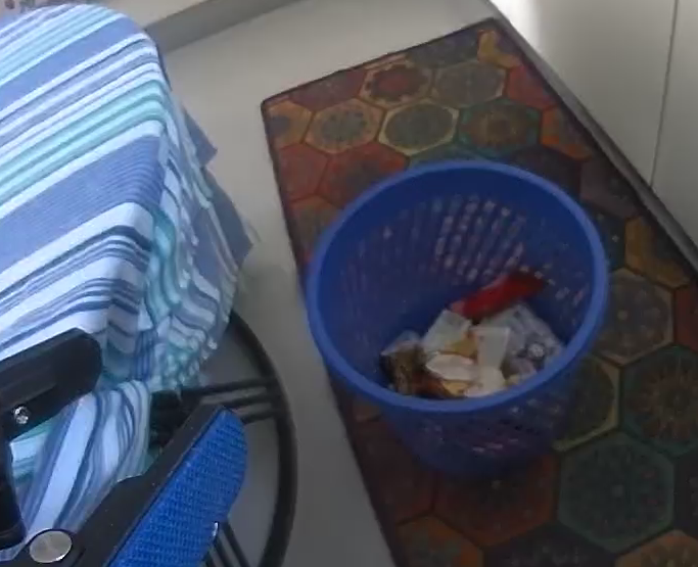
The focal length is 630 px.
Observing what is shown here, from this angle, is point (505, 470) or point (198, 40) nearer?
point (505, 470)

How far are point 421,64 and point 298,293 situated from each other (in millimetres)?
496

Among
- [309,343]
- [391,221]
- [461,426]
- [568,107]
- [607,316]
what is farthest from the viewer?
[568,107]

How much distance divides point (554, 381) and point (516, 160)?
1.717ft

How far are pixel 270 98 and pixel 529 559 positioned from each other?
87.6 cm

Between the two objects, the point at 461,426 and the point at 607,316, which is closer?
the point at 461,426

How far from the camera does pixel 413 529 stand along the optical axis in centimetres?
63.8

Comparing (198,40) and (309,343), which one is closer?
(309,343)

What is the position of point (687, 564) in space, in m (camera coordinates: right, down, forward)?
(0.326, 0.300, 0.530)

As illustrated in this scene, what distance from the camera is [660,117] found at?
57.8 cm

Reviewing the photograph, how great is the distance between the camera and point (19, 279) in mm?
334

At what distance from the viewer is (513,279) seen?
2.124ft

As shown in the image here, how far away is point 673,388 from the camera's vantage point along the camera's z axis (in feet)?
2.087

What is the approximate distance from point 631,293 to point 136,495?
73.5cm

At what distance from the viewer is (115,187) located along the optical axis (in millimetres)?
357

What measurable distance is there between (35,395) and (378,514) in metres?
0.558

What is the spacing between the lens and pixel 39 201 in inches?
14.48

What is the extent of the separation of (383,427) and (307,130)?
1.766ft

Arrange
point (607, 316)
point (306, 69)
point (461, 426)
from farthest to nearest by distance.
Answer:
1. point (306, 69)
2. point (607, 316)
3. point (461, 426)

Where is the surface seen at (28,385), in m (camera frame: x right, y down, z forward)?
(-0.092, 0.029, 0.159)

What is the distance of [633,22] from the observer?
1.810 feet

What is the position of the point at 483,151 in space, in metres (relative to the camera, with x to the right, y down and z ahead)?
(0.199, -0.197, 0.909)

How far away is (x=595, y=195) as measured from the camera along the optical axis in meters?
0.814
